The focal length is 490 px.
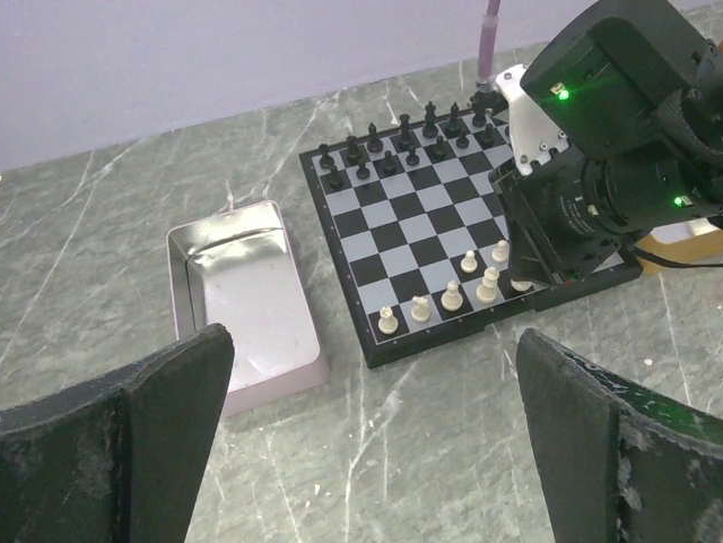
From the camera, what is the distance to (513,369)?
0.43 meters

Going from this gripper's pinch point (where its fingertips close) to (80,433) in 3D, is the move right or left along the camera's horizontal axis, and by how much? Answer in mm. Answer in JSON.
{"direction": "left", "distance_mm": 48}

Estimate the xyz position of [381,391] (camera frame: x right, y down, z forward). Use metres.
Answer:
(0.019, 0.107, 0.435)

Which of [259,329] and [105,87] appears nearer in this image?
[259,329]

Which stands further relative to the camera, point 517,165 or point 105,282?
point 105,282

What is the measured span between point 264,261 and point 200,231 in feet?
0.23

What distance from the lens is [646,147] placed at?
0.25m

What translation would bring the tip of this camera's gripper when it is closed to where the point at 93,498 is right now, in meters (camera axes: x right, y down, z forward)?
(-0.048, 0.019, -0.067)

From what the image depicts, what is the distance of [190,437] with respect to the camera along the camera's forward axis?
0.393 feet

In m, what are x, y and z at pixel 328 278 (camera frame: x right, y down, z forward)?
(-0.033, 0.008, 0.508)

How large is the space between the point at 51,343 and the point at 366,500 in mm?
352

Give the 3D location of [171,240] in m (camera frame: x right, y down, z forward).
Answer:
(-0.188, -0.031, 0.498)

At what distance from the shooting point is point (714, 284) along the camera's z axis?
1.491ft

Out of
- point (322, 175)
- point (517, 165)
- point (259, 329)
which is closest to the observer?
point (517, 165)

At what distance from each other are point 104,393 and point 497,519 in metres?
0.36

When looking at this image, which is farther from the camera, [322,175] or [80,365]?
[322,175]

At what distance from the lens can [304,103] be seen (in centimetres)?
67.0

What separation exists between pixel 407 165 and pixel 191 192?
0.854ft

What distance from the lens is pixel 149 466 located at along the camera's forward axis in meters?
0.10

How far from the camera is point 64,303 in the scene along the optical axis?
52.9 cm

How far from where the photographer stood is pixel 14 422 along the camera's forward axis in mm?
76

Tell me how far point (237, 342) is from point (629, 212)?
358 millimetres

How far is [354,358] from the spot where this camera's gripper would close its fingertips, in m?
0.31

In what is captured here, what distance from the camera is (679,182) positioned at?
0.783 feet

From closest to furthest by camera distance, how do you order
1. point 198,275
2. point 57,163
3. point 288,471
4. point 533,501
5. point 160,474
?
point 160,474, point 533,501, point 288,471, point 198,275, point 57,163

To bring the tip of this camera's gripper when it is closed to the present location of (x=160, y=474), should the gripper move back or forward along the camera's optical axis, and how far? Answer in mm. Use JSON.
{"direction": "back", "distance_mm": 44}

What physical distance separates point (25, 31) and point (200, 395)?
1.973ft
